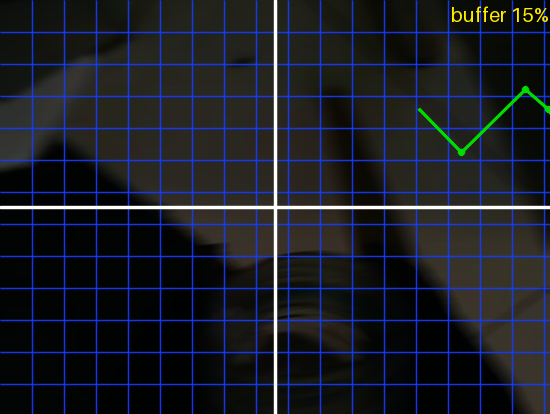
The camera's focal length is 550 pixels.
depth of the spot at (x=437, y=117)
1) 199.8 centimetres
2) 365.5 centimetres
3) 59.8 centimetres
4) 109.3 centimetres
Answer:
3) 59.8 centimetres
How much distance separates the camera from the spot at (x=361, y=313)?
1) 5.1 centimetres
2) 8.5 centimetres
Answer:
2) 8.5 centimetres
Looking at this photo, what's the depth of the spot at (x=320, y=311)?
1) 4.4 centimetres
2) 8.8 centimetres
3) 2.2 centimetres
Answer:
2) 8.8 centimetres
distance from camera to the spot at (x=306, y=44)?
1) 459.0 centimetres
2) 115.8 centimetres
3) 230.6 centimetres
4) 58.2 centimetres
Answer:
4) 58.2 centimetres
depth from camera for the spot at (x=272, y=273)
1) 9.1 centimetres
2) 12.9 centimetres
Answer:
1) 9.1 centimetres
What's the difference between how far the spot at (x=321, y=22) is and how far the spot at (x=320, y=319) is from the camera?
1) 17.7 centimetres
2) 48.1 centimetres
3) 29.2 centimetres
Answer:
2) 48.1 centimetres
